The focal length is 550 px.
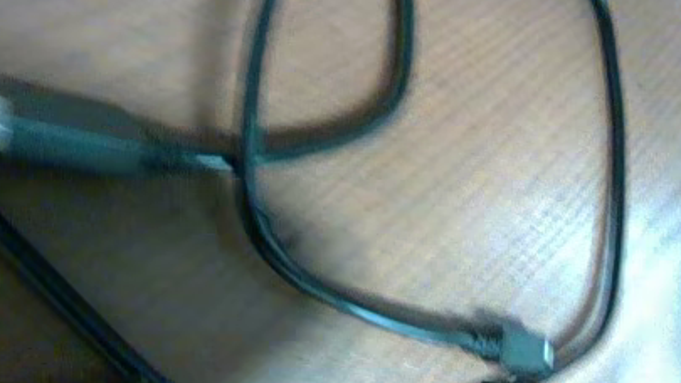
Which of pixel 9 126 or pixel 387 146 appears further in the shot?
pixel 387 146

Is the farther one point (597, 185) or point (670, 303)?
point (670, 303)

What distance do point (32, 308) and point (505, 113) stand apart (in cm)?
13.3

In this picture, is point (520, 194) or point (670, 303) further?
point (670, 303)

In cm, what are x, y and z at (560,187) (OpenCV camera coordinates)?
(7.1, -0.1, 17.7)

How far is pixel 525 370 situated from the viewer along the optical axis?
15.4cm

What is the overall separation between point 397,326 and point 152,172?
2.63 inches

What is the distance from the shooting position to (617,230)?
0.19m

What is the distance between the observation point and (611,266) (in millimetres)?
189

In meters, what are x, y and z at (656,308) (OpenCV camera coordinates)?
(0.118, 0.044, 0.205)

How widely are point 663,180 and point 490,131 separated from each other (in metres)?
0.10

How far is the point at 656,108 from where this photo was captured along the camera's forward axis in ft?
0.73

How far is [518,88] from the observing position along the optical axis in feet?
0.56

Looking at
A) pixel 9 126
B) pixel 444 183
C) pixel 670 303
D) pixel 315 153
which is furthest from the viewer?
pixel 670 303

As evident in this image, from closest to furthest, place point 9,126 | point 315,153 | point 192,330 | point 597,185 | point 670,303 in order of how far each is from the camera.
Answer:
point 9,126 < point 192,330 < point 315,153 < point 597,185 < point 670,303

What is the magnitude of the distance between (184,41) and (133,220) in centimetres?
3.7

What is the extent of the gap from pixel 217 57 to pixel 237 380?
65mm

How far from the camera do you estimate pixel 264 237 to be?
0.11 meters

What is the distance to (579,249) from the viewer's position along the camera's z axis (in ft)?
0.59

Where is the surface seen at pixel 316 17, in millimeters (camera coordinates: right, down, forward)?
(-6, -40, 128)

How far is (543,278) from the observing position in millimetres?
167

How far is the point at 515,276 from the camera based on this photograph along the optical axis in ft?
0.52

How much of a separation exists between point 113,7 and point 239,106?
3.0cm
